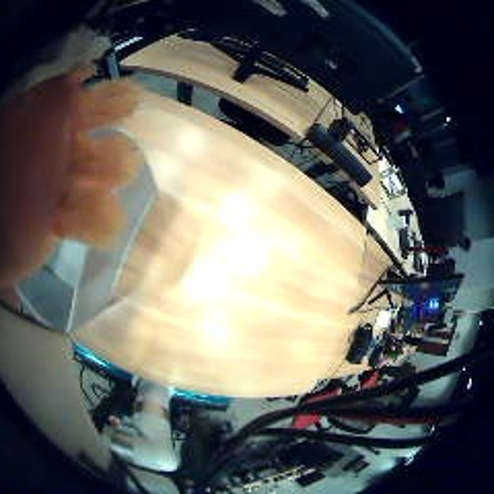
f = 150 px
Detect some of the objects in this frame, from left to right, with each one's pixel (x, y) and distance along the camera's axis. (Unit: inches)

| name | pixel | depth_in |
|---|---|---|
| black office chair | [239, 118] | 28.1 |
| wooden desk | [243, 274] | 14.8 |

